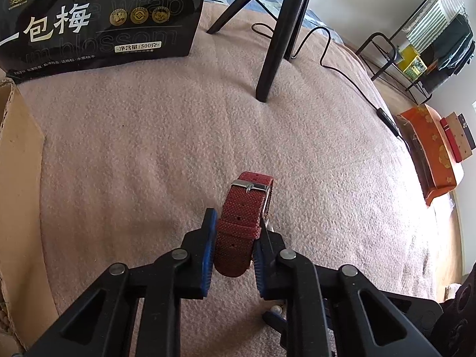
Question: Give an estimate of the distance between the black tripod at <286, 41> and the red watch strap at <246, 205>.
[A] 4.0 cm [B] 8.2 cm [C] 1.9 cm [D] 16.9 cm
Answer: D

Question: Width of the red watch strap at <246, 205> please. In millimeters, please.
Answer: 20 mm.

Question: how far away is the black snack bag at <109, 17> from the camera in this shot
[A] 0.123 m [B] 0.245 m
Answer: A

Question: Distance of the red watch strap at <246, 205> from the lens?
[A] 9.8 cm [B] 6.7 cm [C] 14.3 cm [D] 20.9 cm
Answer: A

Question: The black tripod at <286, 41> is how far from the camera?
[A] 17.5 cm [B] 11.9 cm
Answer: A

